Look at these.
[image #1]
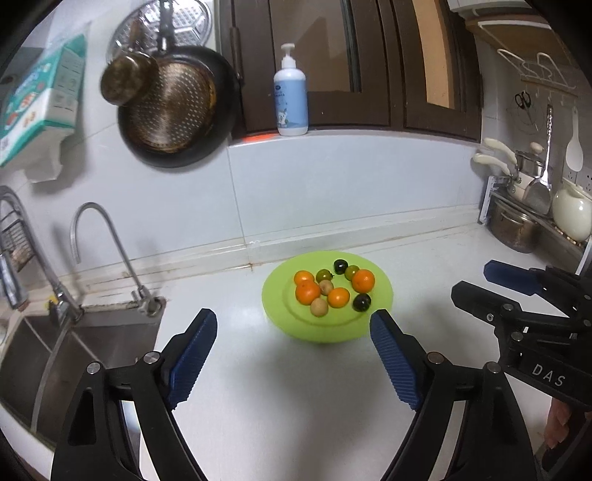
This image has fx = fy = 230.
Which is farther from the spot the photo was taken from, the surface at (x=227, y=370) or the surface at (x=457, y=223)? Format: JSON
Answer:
{"result": "surface at (x=457, y=223)"}
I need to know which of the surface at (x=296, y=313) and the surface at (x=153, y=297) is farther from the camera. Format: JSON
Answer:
{"result": "surface at (x=153, y=297)"}
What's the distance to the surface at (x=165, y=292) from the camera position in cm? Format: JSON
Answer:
{"result_cm": 42.4}
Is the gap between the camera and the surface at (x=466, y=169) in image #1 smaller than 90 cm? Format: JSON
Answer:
{"result": true}
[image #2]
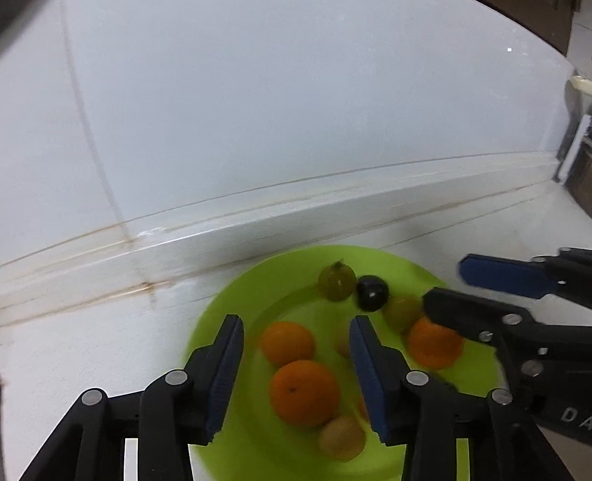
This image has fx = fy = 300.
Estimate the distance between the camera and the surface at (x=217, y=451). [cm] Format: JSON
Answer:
{"result_cm": 13.5}
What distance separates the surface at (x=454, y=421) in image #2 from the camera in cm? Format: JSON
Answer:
{"result_cm": 6.0}
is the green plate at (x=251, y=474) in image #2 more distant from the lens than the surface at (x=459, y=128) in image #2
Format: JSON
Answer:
{"result": false}
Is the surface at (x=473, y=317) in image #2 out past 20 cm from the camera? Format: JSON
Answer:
{"result": false}
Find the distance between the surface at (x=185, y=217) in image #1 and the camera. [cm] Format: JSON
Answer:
{"result_cm": 41.3}
